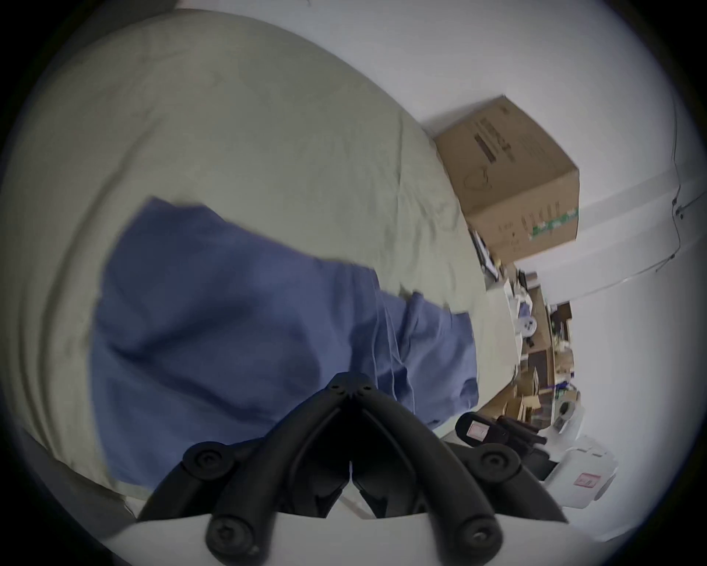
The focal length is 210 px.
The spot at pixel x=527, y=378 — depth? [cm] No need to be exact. 111
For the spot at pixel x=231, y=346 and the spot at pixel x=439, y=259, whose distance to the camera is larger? spot at pixel x=439, y=259
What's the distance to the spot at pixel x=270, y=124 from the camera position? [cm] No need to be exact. 19
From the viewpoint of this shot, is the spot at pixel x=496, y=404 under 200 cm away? yes
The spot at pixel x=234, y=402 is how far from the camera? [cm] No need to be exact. 10
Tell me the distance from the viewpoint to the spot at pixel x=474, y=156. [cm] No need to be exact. 68
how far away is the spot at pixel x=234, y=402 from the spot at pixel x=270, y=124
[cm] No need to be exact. 28
